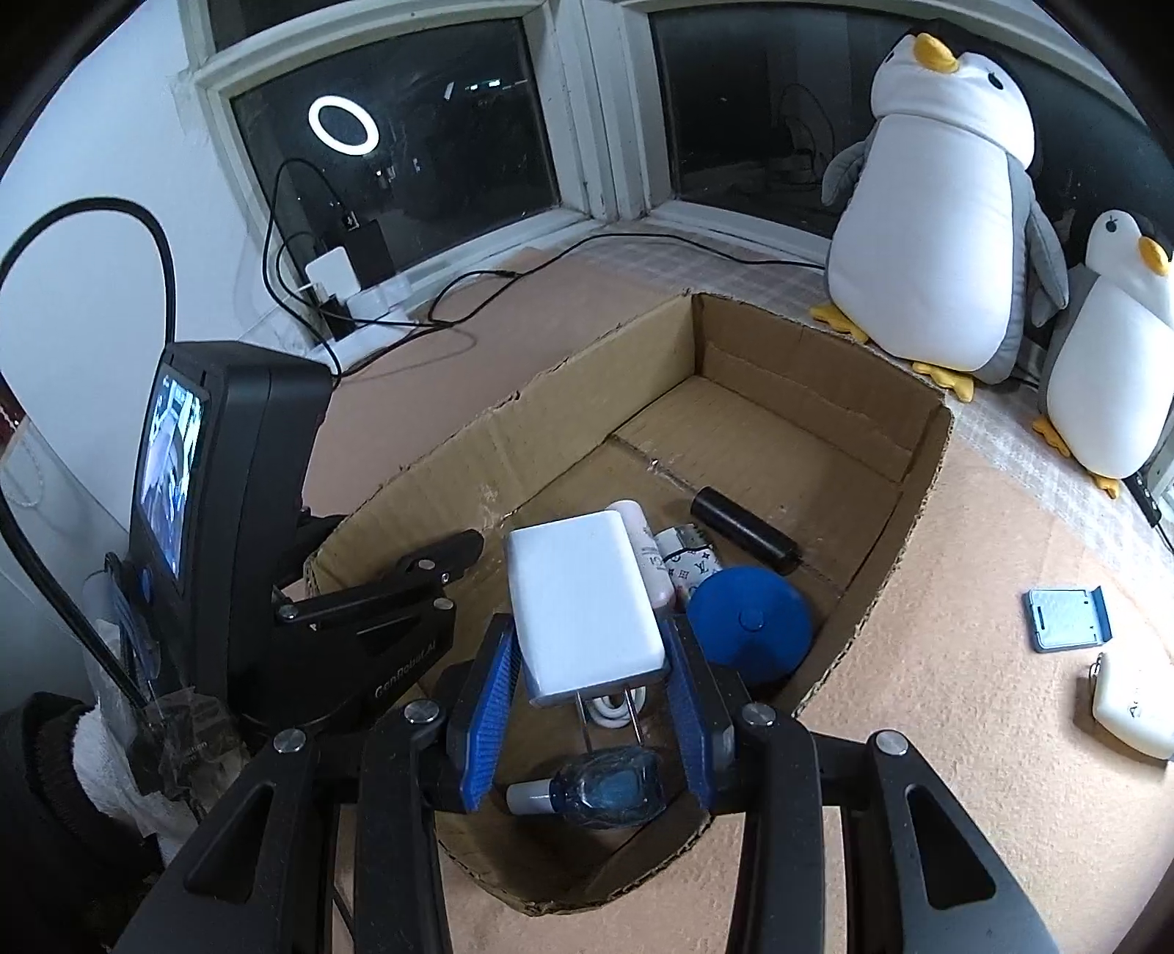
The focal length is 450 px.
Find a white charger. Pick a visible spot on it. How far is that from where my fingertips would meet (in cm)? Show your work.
Where the fingertips would meet: pixel (593, 635), depth: about 12.9 cm
White charger: pixel (584, 602), depth: about 11.1 cm
Ahead = object depth - fingertip depth = 11.1 - 12.9 = -1.8 cm
Right of the fingertips: about -0.2 cm
Down from the fingertips: about -1.4 cm
Distance = sqrt(ahead^2 + right^2 + down^2) = sqrt((-1.8)^2 + (-0.2)^2 + (-1.4)^2) = 2.3 cm
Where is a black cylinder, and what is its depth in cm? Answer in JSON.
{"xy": [745, 531], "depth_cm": 19.1}
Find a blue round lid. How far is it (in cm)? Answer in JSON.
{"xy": [749, 617], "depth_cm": 15.6}
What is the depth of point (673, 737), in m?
0.154
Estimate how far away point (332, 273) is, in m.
0.344
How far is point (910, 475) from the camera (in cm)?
19.0
